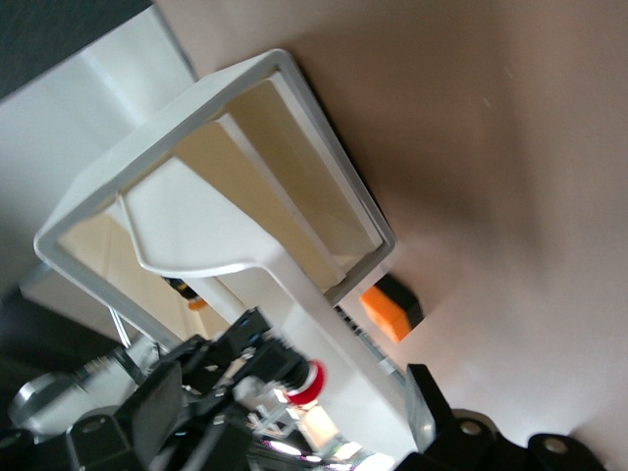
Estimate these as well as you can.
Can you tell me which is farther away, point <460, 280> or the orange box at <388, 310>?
That would be the orange box at <388, 310>.
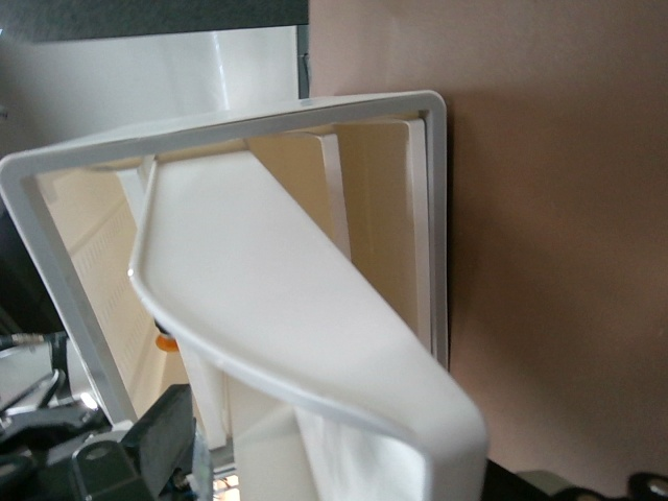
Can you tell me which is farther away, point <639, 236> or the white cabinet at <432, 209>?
That would be the white cabinet at <432, 209>.
